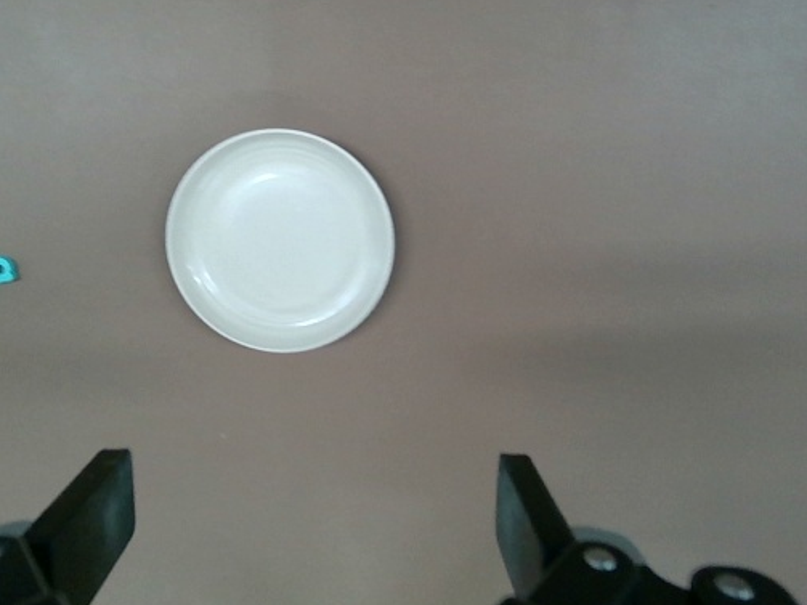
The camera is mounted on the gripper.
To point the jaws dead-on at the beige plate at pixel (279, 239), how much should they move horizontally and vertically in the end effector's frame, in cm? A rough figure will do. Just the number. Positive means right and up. [-6, 1]
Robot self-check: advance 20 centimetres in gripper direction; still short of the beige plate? Yes.
